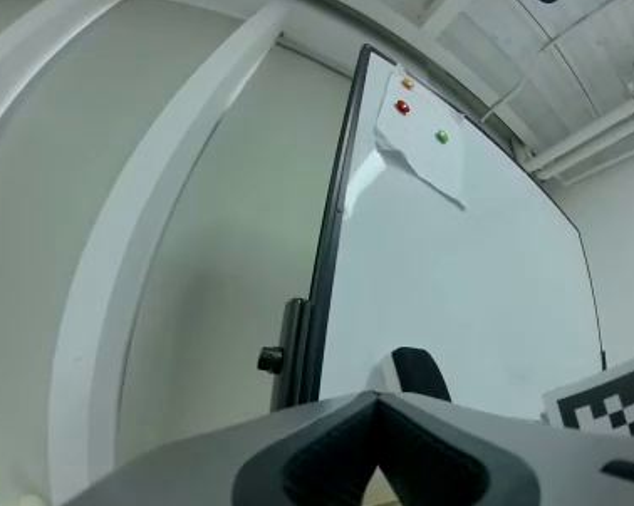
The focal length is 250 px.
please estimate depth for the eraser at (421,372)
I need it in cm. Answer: 22 centimeters
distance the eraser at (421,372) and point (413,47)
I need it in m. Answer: 1.76 meters
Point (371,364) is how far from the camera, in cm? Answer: 25 centimeters
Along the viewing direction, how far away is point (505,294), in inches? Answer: 15 inches
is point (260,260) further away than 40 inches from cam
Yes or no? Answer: no
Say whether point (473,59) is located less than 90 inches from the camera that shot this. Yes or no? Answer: yes
